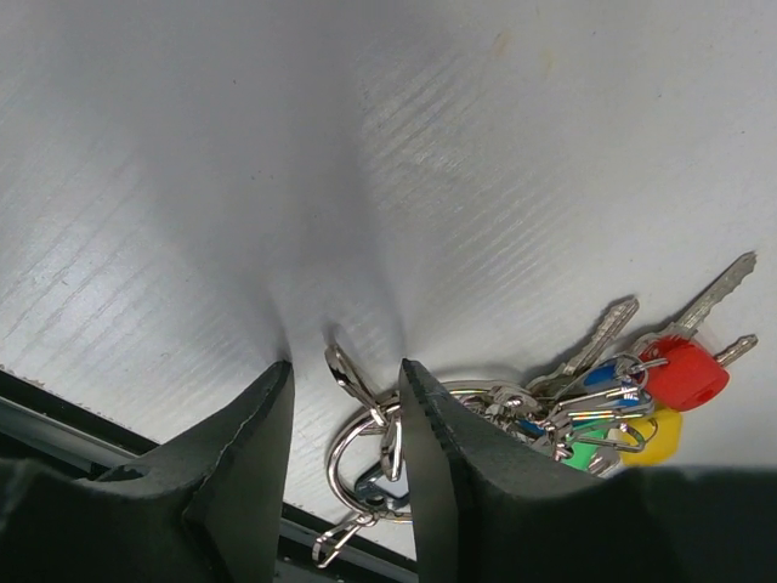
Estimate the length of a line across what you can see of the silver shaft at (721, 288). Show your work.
Real size ≈ 3.0 cm
Opposite edges: (682, 330), (754, 253)
Size in the image = √((754 − 682)² + (330 − 253)²) = 105 px
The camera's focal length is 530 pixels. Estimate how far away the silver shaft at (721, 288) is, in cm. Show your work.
Depth = focal length × real size ÷ size in the image = 530 × 3.0 ÷ 105 = 15.1 cm
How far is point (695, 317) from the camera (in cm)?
16.8
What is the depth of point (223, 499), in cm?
6.9
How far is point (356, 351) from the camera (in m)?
0.15
